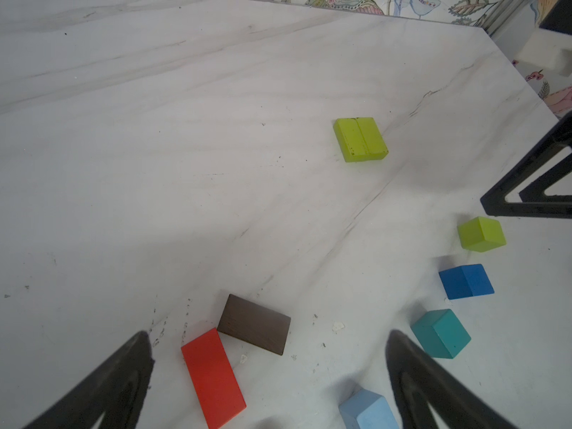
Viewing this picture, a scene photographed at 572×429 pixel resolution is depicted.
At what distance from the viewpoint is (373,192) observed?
322 mm

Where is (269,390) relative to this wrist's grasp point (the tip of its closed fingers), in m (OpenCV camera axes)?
(-0.007, 0.091, 0.113)

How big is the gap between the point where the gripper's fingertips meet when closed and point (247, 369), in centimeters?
14.0

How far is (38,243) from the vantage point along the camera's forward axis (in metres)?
0.201

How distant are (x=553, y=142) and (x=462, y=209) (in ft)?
0.654

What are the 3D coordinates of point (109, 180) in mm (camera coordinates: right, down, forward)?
(-185, -33, 239)

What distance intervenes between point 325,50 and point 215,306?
42.7 cm

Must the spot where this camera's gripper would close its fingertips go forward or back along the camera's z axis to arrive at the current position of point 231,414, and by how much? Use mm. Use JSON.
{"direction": "forward", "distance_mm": 87}

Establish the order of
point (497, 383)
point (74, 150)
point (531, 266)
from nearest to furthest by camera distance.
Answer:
point (74, 150), point (497, 383), point (531, 266)

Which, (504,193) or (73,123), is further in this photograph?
(73,123)

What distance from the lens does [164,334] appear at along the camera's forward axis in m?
0.202

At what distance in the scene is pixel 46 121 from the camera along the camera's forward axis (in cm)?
24.5

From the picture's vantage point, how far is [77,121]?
255mm

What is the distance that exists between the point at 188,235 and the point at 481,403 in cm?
23.0

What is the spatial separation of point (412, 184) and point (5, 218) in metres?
0.454

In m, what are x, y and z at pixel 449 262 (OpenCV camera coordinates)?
(0.198, 0.055, 0.310)

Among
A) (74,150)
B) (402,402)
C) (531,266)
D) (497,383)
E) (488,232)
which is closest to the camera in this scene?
(402,402)

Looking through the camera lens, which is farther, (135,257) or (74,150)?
(74,150)

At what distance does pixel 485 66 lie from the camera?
543 mm

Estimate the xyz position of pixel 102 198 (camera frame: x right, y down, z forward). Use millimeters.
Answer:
(-186, -15, 230)

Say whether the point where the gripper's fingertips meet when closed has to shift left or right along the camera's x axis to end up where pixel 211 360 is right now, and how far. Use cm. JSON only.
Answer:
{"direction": "left", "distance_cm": 5.3}

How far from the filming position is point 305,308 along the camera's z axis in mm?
243

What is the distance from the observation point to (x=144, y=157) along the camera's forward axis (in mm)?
259

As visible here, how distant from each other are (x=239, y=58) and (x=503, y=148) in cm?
46.1

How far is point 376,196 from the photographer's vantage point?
321 mm

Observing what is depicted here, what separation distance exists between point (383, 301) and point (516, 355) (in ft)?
0.513

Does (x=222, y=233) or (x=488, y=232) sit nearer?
(x=222, y=233)
